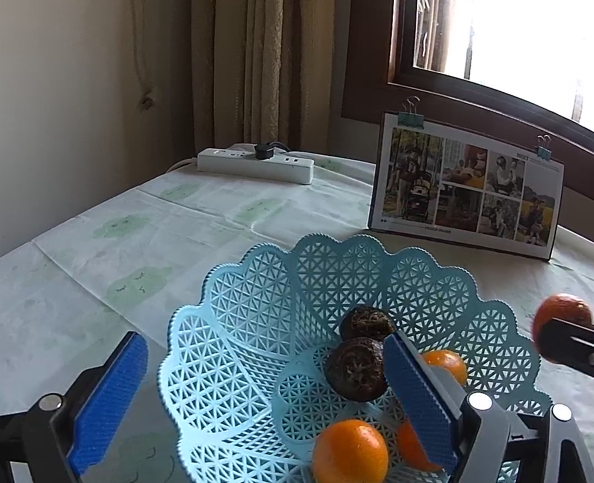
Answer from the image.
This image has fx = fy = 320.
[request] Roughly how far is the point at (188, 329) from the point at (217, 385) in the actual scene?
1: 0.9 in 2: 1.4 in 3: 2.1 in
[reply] 2
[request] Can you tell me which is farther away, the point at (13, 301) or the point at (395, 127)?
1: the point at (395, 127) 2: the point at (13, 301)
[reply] 1
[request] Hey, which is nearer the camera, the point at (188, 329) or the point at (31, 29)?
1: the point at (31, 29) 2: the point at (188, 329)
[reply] 2
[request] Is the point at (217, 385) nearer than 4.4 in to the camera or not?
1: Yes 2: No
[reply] 2
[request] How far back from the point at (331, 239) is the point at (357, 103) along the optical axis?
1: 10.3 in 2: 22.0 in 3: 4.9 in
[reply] 2
